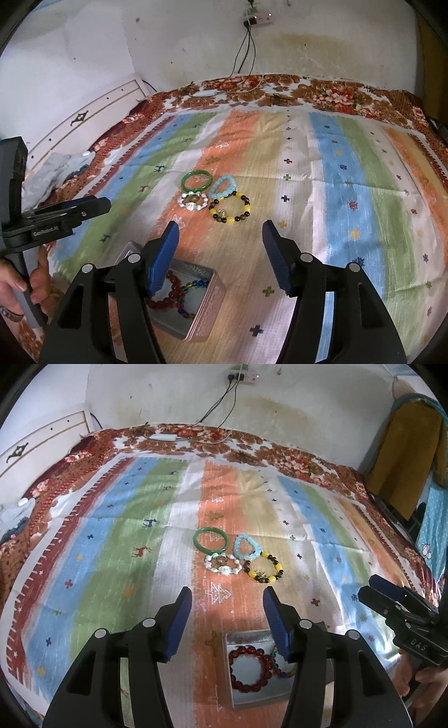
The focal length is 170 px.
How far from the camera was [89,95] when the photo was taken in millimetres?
742

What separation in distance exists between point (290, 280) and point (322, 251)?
201mm

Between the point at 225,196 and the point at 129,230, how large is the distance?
21.2cm

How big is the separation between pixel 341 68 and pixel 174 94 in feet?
3.519

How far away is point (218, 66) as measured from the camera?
0.908 m

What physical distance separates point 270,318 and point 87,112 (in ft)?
4.036

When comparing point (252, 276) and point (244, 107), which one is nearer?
point (252, 276)

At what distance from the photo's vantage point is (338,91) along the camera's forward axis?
64.3cm

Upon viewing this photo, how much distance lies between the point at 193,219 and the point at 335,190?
0.937 ft

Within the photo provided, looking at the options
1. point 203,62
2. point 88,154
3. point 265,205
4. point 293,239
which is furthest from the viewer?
point 203,62

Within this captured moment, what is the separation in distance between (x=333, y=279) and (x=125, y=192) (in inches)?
18.62

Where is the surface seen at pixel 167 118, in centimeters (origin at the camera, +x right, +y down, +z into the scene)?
(-27.6, -32.2, 78.5)

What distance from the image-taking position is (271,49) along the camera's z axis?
0.738m

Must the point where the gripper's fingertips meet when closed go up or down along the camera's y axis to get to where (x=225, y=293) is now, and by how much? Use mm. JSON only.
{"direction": "down", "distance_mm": 113}

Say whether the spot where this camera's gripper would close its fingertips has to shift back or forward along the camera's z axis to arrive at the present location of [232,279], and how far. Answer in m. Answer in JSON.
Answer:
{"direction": "forward", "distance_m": 0.090}

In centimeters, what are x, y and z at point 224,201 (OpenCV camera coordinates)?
(0.2, 3.5, 33.7)

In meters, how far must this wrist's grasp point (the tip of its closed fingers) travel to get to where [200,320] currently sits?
0.106

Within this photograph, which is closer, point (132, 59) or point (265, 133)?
point (265, 133)

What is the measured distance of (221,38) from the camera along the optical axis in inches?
30.18

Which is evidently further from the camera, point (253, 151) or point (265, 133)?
point (265, 133)

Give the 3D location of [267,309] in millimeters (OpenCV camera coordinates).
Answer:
(55, 158, 169)

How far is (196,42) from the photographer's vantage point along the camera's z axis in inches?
32.02

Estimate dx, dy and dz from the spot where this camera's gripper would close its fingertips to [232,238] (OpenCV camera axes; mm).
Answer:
(14, 54, 142)

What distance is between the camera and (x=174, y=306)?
194 millimetres

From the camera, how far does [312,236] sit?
0.239m

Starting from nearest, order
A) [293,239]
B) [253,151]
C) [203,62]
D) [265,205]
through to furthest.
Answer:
1. [293,239]
2. [265,205]
3. [253,151]
4. [203,62]

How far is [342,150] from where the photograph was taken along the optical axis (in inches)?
15.00
